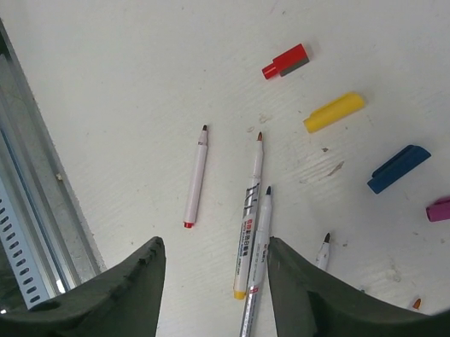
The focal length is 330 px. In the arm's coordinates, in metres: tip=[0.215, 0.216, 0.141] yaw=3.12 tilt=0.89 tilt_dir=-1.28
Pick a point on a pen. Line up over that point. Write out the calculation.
Pen: pixel (251, 194)
Spot straight below the gripper: (273, 220)
Offset right in the image ≈ -0.016 m
Offset up in the image ≈ 0.022 m
Image right, in the arm's axes = (cos(yaw), sin(yaw)) = (cos(3.12), sin(3.12)) = (-1.000, 0.022)
Image up, in the arm's axes = (-sin(yaw), cos(yaw)) = (-0.022, -1.000)
Move = offset right × image right + offset up × image up = -0.016 × (-1.000, 0.022) + 0.022 × (-0.022, -1.000) = (0.016, -0.022) m
New position = tip + move = (0.215, 0.216) + (0.016, -0.022) = (0.231, 0.194) m
Distance to move = √(0.016² + (-0.022)²) = 0.027 m
Lined up already (within 0.02 m)? 0.027 ≥ 0.02, so no
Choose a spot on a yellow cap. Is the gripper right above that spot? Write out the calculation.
Yellow cap: pixel (352, 101)
Spot straight below the gripper: (273, 220)
Offset right in the image ≈ 0.057 m
Offset up in the image ≈ 0.086 m
Image right, in the arm's axes = (cos(yaw), sin(yaw)) = (cos(3.12), sin(3.12)) = (-1.000, 0.022)
Image up, in the arm's axes = (-sin(yaw), cos(yaw)) = (-0.022, -1.000)
Move = offset right × image right + offset up × image up = 0.057 × (-1.000, 0.022) + 0.086 × (-0.022, -1.000) = (-0.059, -0.085) m
New position = tip + move = (0.215, 0.216) + (-0.059, -0.085) = (0.156, 0.131) m
Distance to move = √((-0.059)² + (-0.085)²) = 0.103 m
Lined up (within 0.02 m)? 0.103 ≥ 0.02, so no
